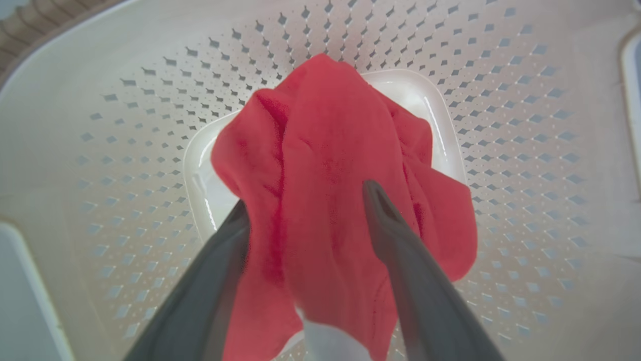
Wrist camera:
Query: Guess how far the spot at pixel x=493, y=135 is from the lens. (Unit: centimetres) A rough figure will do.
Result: Around 21 centimetres.
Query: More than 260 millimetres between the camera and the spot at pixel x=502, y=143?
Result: no
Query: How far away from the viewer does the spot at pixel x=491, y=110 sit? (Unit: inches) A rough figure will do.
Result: Close to 8 inches.
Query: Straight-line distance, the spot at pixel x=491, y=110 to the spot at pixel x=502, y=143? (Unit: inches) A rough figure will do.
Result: I get 1 inch.
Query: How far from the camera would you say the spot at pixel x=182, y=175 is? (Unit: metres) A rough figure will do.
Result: 0.19 metres or so.
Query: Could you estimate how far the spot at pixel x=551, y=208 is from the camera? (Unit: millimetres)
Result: That's 172 millimetres.
